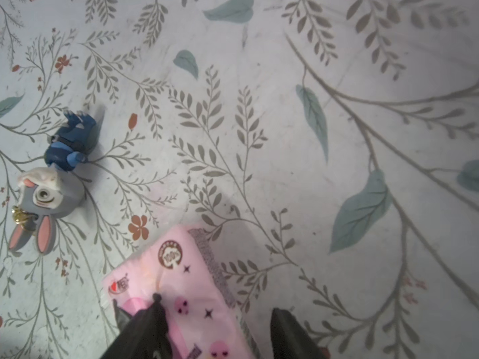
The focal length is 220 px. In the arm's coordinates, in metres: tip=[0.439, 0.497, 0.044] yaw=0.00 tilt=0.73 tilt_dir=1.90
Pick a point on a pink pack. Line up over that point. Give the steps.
Pink pack: pixel (193, 274)
Going straight down, the gripper lands at: (213, 324)
Offset right in the image ≈ -0.005 m
Offset up in the image ≈ 0.020 m
Image right, in the arm's axes = (cos(yaw), sin(yaw)) = (cos(0.00), sin(0.00)) = (1.000, 0.000)
Image up, in the arm's axes = (-sin(yaw), cos(yaw)) = (0.000, 1.000)
Move = offset right × image right + offset up × image up = -0.005 × (1.000, 0.000) + 0.020 × (0.000, 1.000) = (-0.005, 0.020) m
Target = tip + move = (0.439, 0.497) + (-0.005, 0.020) = (0.434, 0.517) m
Length of the move = √((-0.005)² + 0.020²) = 0.021 m
Lined up already (within 0.02 m)? 0.021 ≥ 0.02, so no
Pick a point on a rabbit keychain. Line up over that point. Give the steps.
Rabbit keychain: pixel (47, 187)
Going straight down, the gripper lands at: (213, 324)
Offset right in the image ≈ -0.092 m
Offset up in the image ≈ 0.059 m
Image right, in the arm's axes = (cos(yaw), sin(yaw)) = (cos(0.00), sin(0.00)) = (1.000, 0.000)
Image up, in the arm's axes = (-sin(yaw), cos(yaw)) = (0.000, 1.000)
Move = offset right × image right + offset up × image up = -0.092 × (1.000, 0.000) + 0.059 × (0.000, 1.000) = (-0.092, 0.059) m
Target = tip + move = (0.439, 0.497) + (-0.092, 0.059) = (0.347, 0.556) m
Length of the move = √((-0.092)² + 0.059²) = 0.109 m
Lined up already (within 0.02 m)? 0.109 ≥ 0.02, so no
